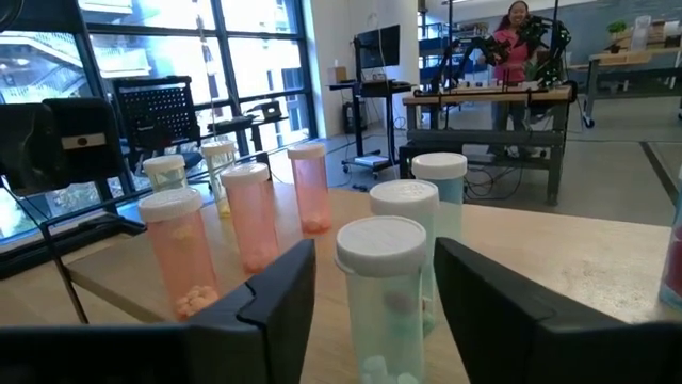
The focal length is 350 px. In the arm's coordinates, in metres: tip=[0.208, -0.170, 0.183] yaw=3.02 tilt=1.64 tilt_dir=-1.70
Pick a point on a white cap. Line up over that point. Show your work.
White cap: at (382, 240)
Where the gripper would land: (381, 250)
Error right in the image ≈ 0.000 m
Error up in the image ≈ -0.006 m (measured in the arm's xy plane; from this camera angle, the point appears above the landing spot)
Image right, in the arm's axes = (cos(yaw), sin(yaw)) = (cos(3.02), sin(3.02)) = (-0.993, 0.121)
Image up, in the arm's axes = (-sin(yaw), cos(yaw)) = (-0.121, -0.993)
Move = error right * image right + error up * image up = 0.000 * (-0.993, 0.121) + (-0.006) * (-0.121, -0.993) = (0.001, 0.006) m
Target = tip + move = (0.208, -0.170) + (0.001, 0.006) = (0.209, -0.164) m
Length of the move = sqrt(0.001^2 + 0.006^2) = 0.006 m
Lined up to begin with (within 0.02 m)? 0.006 < 0.02, so yes
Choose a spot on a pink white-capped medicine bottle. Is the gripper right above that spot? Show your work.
Pink white-capped medicine bottle: at (245, 177)
Where the gripper would land: (381, 250)
Error right in the image ≈ -0.065 m
Error up in the image ≈ 0.078 m
Image right, in the arm's axes = (cos(yaw), sin(yaw)) = (cos(3.02), sin(3.02)) = (-0.993, 0.121)
Image up, in the arm's axes = (-sin(yaw), cos(yaw)) = (-0.121, -0.993)
Move = error right * image right + error up * image up = -0.065 * (-0.993, 0.121) + 0.078 * (-0.121, -0.993) = (0.055, -0.085) m
Target = tip + move = (0.208, -0.170) + (0.055, -0.085) = (0.263, -0.255) m
Length of the move = sqrt(0.055^2 + (-0.085)^2) = 0.101 m
Lined up (within 0.02 m)? 0.101 >= 0.02, so no
